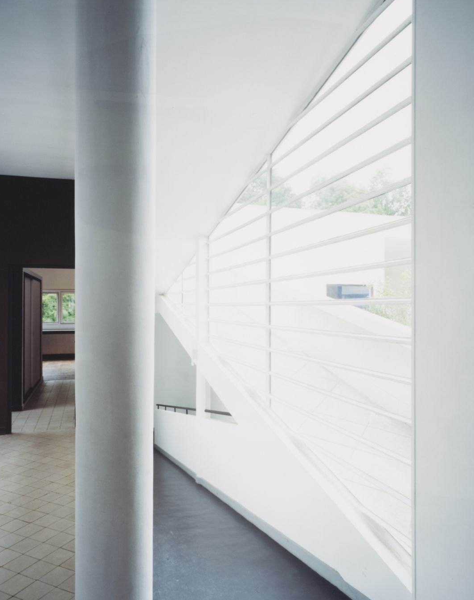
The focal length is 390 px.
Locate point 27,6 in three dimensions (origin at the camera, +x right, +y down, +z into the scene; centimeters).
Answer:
(-125, -175, 234)

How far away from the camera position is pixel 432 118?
5.48ft

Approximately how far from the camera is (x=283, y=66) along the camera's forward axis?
2575mm

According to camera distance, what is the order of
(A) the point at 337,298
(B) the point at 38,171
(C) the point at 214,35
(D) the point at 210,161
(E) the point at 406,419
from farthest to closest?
1. (B) the point at 38,171
2. (D) the point at 210,161
3. (A) the point at 337,298
4. (C) the point at 214,35
5. (E) the point at 406,419

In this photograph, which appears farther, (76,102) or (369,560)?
(369,560)

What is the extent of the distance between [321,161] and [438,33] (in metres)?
1.17

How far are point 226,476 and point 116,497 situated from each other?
2551mm

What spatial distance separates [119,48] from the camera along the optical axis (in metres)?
1.54

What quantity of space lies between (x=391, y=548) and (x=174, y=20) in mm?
3166

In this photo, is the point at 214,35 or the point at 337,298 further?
the point at 337,298

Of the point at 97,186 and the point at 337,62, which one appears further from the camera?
the point at 337,62

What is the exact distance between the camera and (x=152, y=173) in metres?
1.64

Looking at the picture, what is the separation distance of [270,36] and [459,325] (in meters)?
1.97

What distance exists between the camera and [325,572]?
8.27 feet

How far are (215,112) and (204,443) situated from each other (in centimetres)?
334

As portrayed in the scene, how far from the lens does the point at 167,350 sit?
30.0 feet

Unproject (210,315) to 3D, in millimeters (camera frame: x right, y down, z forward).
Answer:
(-357, 200, 5212)

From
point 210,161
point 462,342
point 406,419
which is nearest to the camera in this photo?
point 462,342

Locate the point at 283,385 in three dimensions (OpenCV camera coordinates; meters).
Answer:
(0.57, 1.04, 4.78)

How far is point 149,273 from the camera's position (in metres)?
1.62

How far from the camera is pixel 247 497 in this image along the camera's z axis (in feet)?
11.4

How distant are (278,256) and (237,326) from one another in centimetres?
327

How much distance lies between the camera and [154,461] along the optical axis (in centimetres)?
540
